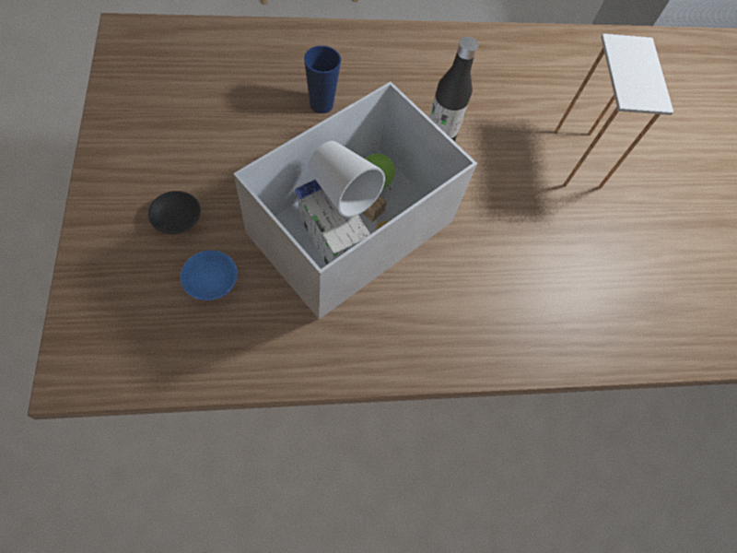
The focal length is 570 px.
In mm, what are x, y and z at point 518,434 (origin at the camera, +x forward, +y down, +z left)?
(1667, 465, -441)

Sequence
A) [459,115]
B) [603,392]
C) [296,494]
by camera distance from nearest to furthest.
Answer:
[459,115] < [296,494] < [603,392]

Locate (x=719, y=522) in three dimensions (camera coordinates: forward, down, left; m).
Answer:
(1.611, 0.698, -0.999)

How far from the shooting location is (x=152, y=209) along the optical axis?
0.947 meters

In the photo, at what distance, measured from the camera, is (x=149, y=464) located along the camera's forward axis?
154.1 centimetres

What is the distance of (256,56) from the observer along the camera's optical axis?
1135 millimetres

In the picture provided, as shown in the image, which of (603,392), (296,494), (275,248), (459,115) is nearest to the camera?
(275,248)

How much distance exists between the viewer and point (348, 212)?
86.7 cm

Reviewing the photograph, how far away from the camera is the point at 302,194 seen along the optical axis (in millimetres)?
893

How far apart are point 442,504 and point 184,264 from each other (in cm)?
105.2

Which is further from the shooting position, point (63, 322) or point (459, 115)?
point (459, 115)

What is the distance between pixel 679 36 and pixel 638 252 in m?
0.601

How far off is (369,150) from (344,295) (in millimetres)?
295

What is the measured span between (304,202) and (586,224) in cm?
51.5

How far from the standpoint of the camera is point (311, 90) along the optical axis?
1.034 m

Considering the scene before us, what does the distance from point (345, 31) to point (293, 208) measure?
1.476 ft

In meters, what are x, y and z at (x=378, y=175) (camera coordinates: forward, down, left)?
(0.861, -0.153, -0.015)

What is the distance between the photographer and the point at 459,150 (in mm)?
865

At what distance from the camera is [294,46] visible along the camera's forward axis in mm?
1156

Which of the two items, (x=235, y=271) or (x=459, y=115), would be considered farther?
(x=459, y=115)

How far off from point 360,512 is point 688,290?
3.307 feet

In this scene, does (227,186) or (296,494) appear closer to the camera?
(227,186)

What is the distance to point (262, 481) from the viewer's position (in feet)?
5.081
